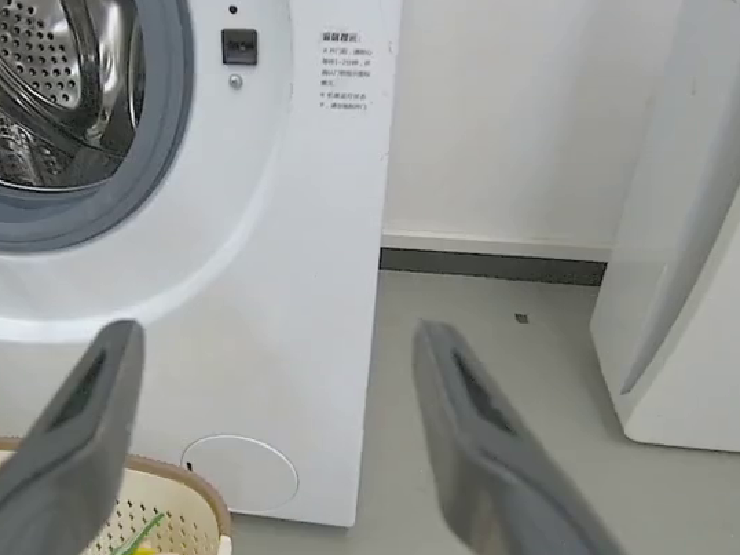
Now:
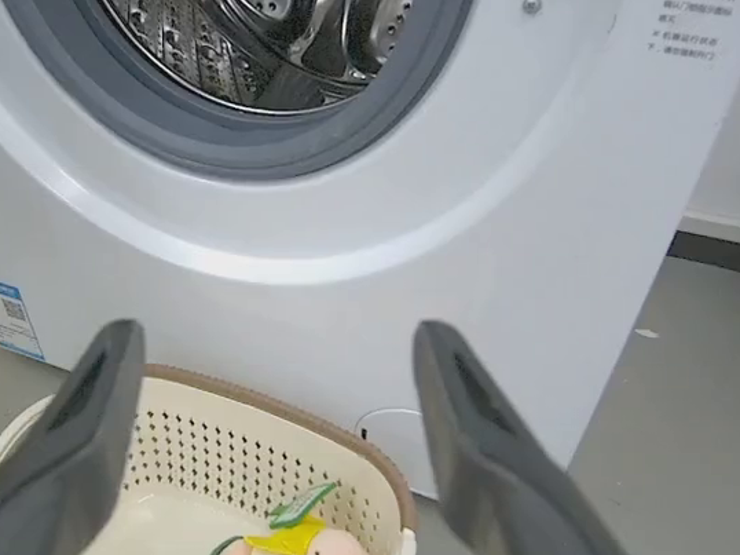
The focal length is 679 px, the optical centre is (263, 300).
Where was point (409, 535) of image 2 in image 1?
[225, 540]
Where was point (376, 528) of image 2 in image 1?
[200, 543]
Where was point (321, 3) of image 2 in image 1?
[109, 91]
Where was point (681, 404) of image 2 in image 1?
hidden
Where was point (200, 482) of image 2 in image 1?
hidden
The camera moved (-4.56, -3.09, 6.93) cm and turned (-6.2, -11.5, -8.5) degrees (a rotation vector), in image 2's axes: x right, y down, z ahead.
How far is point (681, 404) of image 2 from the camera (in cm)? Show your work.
Same point in image 1: hidden, so can't triangulate
Estimated depth ≈ 72.6 cm
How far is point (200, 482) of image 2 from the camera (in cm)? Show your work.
Same point in image 1: hidden, so can't triangulate
Estimated depth ≈ 63.7 cm
